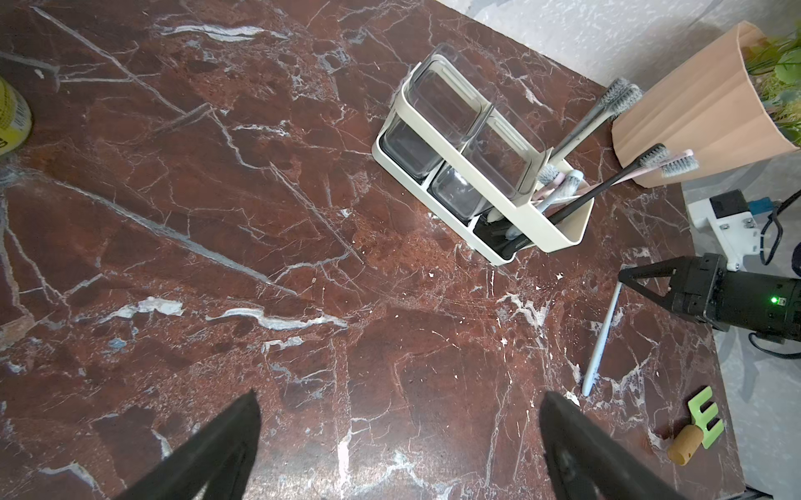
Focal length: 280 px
<question>How far forward of the tool tip is the cream toothbrush holder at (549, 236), along the tool axis? Roughly is fine.</question>
<answer>Around 20 cm</answer>
<question>Which way, and how far, should the hand shift sideways to be centered on the cream toothbrush holder? Roughly is fine.</question>
<answer>15 cm to the right</answer>
